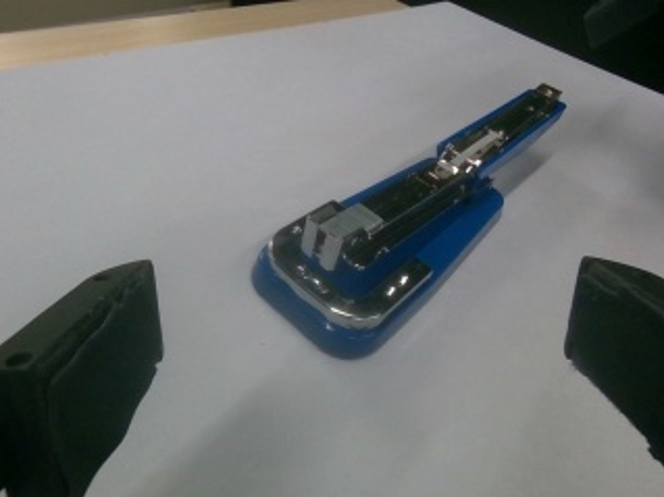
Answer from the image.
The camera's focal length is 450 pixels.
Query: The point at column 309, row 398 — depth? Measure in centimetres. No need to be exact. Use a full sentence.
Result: The estimated depth of the point at column 309, row 398 from the camera is 15 cm.
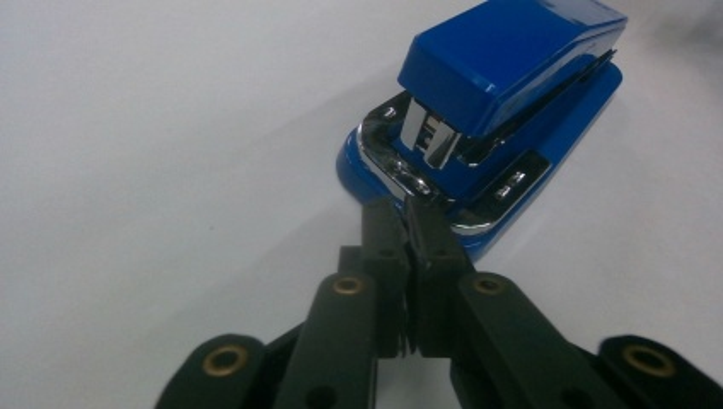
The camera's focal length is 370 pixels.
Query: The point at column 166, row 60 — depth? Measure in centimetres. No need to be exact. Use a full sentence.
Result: The estimated depth of the point at column 166, row 60 from the camera is 14 cm.
